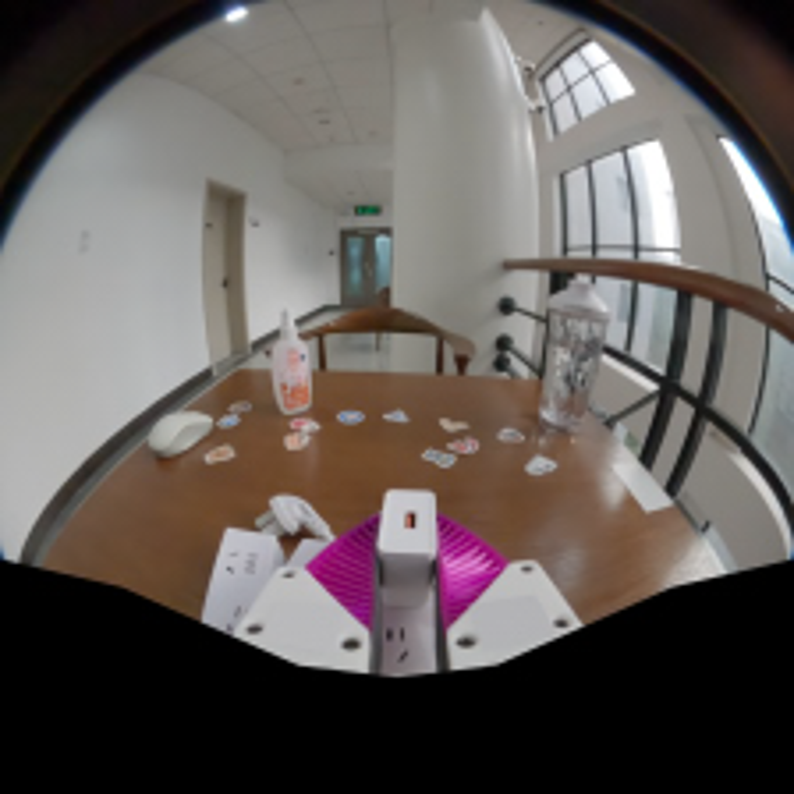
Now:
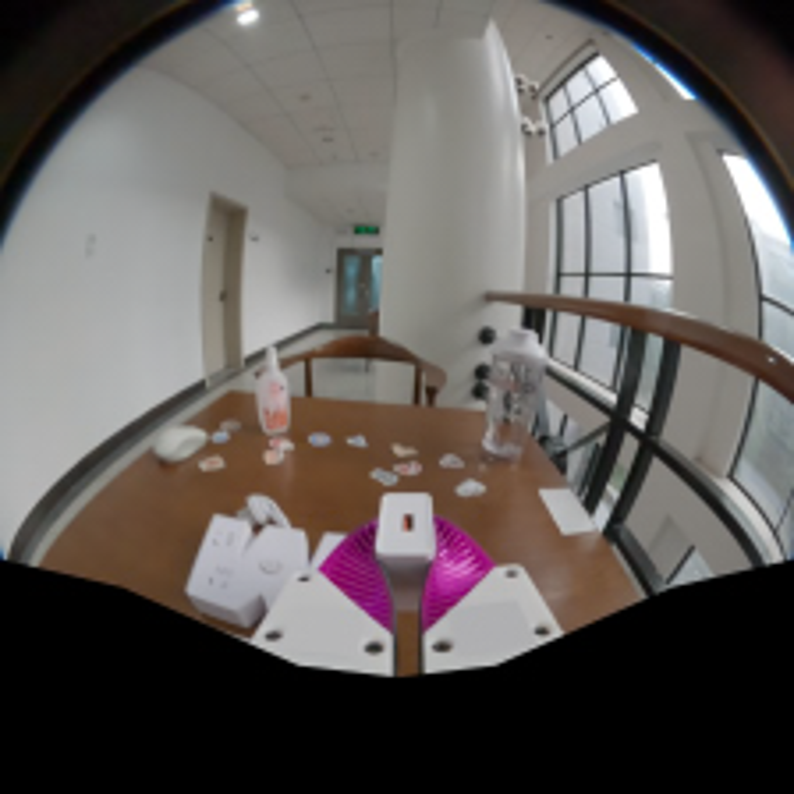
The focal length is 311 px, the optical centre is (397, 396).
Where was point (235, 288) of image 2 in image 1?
[238, 274]
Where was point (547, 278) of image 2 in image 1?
[554, 251]
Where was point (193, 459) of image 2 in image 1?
[196, 449]
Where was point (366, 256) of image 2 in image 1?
[370, 236]
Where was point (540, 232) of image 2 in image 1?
[545, 206]
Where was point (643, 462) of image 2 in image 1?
[698, 430]
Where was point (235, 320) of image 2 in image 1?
[239, 306]
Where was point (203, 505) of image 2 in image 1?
[212, 503]
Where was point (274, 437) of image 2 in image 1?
[295, 418]
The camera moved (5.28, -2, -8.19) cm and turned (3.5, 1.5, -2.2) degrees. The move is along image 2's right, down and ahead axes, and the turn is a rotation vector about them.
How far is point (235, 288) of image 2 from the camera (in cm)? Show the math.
Same point in image 1: (238, 274)
Lens distortion: too large to triangulate
Depth by eye ≈ 327.9 cm
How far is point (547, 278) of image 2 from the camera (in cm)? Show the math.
Same point in image 1: (554, 251)
Lens distortion: too large to triangulate
Depth by eye ≈ 557.6 cm
